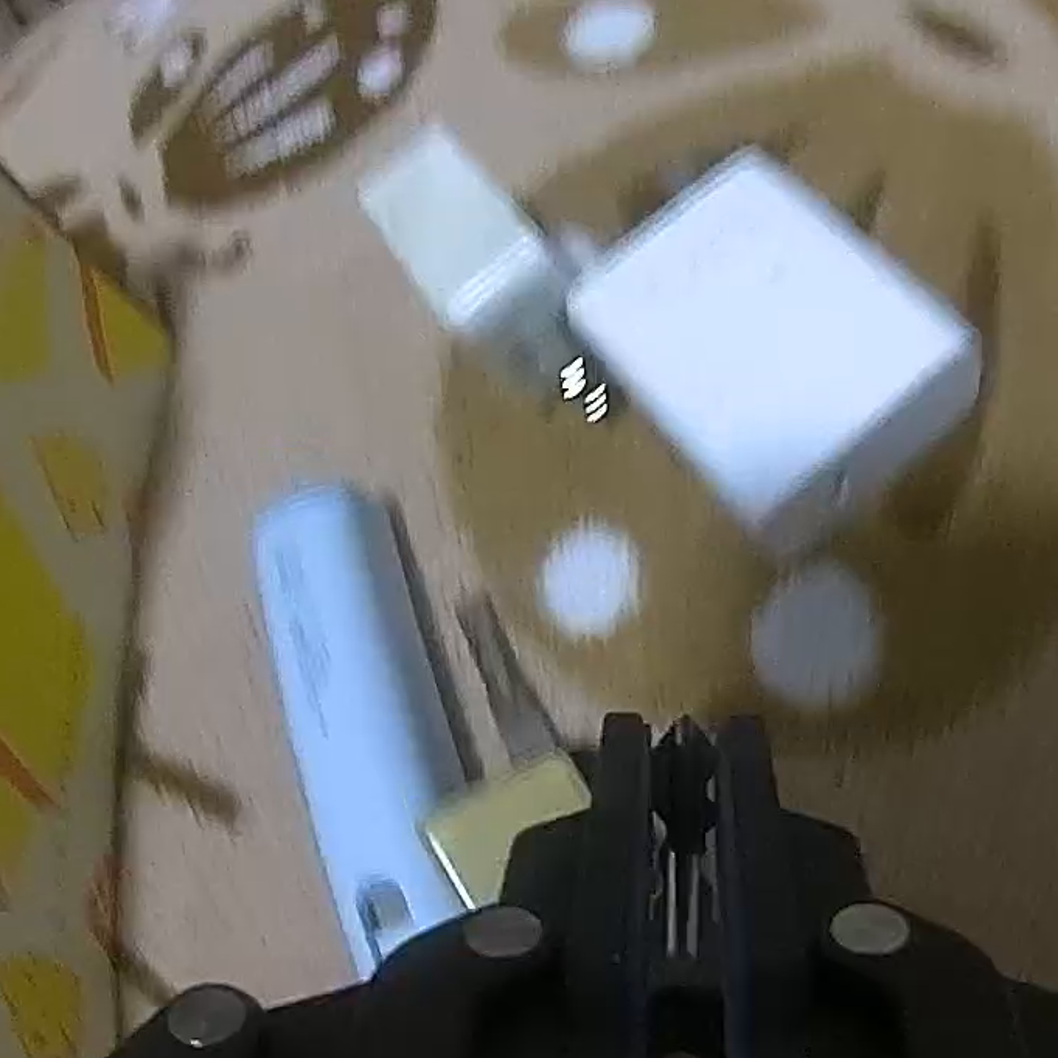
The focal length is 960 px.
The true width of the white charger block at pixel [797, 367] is 6.9 centimeters.
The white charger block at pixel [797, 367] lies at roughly 16.4 centimeters from the camera.
